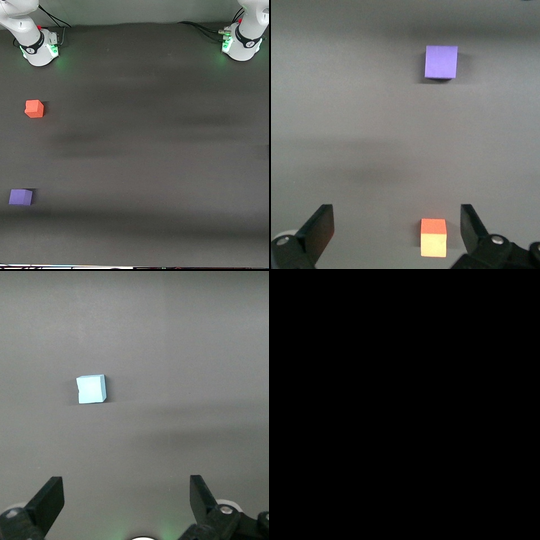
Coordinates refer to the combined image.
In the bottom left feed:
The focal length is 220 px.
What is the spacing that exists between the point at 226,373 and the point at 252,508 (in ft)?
1.415

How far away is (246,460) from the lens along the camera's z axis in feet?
2.036

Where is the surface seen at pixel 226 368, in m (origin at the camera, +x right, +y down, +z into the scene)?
(0.243, -0.098, 0.564)

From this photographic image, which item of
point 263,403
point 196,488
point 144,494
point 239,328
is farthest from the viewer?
point 144,494

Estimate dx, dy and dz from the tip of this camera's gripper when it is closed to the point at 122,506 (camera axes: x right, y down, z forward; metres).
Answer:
(-0.033, 0.244, 0.493)

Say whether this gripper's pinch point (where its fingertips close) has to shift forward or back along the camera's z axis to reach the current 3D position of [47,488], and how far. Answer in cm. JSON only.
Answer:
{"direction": "back", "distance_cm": 3.1}

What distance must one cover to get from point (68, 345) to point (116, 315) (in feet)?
0.464

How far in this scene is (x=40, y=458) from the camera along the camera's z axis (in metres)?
0.625

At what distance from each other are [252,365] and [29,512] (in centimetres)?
60.2

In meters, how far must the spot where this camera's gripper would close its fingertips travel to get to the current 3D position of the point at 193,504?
0.050

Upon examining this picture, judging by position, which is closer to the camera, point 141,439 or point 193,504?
point 193,504

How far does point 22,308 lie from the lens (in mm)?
538

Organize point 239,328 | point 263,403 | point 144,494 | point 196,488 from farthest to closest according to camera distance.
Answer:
point 144,494, point 263,403, point 239,328, point 196,488

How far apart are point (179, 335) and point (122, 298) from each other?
164 mm

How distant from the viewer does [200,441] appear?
1.999 feet

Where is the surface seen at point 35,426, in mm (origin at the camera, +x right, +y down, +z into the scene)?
(-274, 56, 604)

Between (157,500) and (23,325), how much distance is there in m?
0.607

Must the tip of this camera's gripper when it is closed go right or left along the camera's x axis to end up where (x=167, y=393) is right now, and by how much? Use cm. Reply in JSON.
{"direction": "right", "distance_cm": 9.3}

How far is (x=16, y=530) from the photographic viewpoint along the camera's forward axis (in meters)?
0.093

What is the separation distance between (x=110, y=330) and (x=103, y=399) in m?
0.176

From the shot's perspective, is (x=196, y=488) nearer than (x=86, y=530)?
Yes

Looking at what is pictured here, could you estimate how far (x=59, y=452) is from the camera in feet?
2.035

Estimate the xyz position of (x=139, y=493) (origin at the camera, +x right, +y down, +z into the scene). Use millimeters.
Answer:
(15, 265, 647)

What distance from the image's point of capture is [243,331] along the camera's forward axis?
0.544 m

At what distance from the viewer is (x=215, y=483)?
0.637 meters

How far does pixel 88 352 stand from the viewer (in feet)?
1.836
